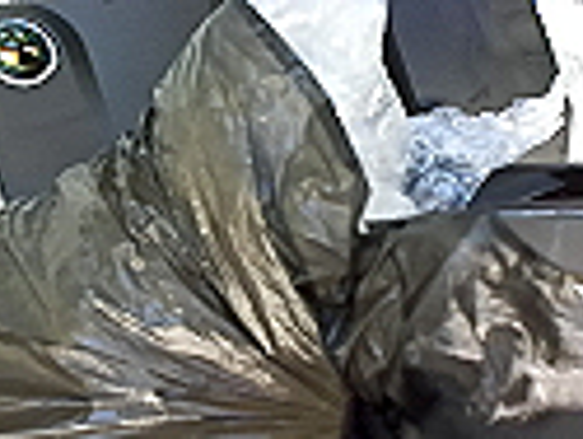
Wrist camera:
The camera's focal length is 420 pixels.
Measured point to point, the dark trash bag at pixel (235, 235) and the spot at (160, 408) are 63 millimetres apart.
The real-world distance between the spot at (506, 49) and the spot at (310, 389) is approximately 609 millimetres.
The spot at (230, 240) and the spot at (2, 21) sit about 375 millimetres from each other.
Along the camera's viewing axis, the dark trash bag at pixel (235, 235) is 128 millimetres out.
